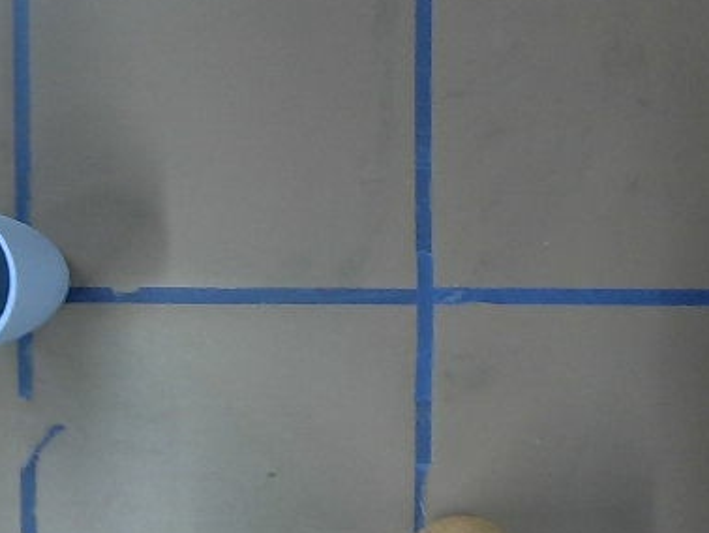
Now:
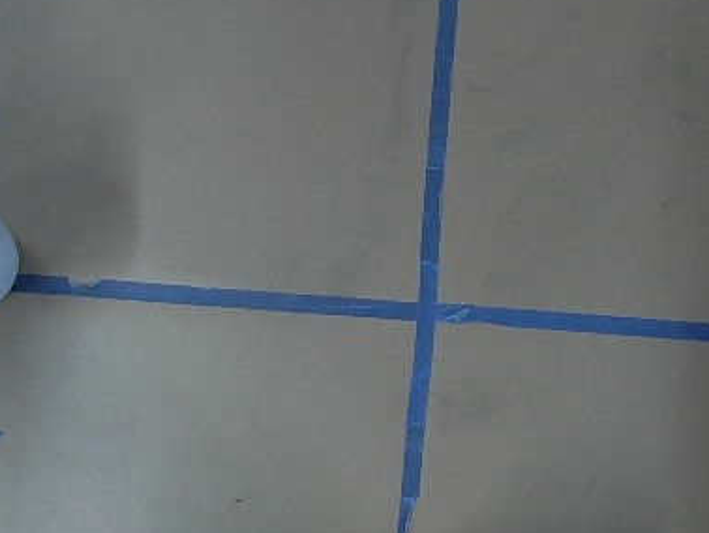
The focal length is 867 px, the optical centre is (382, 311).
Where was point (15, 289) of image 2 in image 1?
[68, 301]
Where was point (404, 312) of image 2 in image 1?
[405, 298]
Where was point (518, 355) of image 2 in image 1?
[510, 329]
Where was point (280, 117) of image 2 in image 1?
[284, 134]
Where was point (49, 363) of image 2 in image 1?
[101, 363]
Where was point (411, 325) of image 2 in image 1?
[412, 309]
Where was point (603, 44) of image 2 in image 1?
[565, 45]
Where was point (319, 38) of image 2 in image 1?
[313, 63]
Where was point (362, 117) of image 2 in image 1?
[356, 128]
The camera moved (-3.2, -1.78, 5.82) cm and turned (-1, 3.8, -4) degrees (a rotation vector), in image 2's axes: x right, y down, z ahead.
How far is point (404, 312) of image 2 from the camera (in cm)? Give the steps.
Match in image 1: (405, 298)
Lens distortion: small
Without the rotation = (405, 298) rotated by (1, -3.8, 4) degrees = (349, 282)
Shift in x = 349 − 404 = -55 px
Pixels from centre = 349 − 382 = -33 px
Depth = (focal length × move right − pixels from centre × move ahead) / shift = (867 × (-3.2) − (-33) × 5.82) / (-55) = (-2774.4 − (-192.06)) / (-55) = -2582.34 / (-55) = 47.0 cm
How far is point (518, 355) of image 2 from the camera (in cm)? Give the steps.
Match in image 1: (510, 329)
Lens distortion: small
Without the rotation = (510, 329) rotated by (1, -3.8, 4) degrees = (451, 321)
Shift in x = 451 − 518 = -67 px
Pixels from centre = 451 − 382 = 69 px
Depth = (focal length × move right − pixels from centre × move ahead) / shift = (867 × (-3.2) − 69 × 5.82) / (-67) = (-2774.4 − 401.58) / (-67) = -3175.98 / (-67) = 47.4 cm
